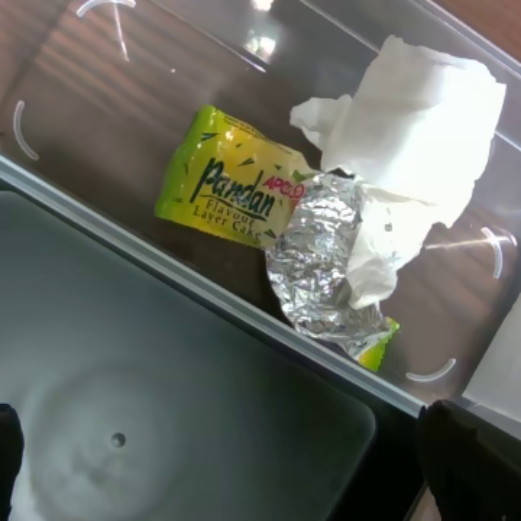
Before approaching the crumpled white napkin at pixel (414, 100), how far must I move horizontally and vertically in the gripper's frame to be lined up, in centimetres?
right: 7.5 cm, up: 4.8 cm
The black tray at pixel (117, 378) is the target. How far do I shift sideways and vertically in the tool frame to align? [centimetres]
left: 5.4 cm, down: 9.0 cm
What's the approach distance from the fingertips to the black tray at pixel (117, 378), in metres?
about 0.121 m
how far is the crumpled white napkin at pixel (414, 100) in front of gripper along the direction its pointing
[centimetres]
about 12.1 cm
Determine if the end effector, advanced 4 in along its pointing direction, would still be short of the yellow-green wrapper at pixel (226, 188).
yes
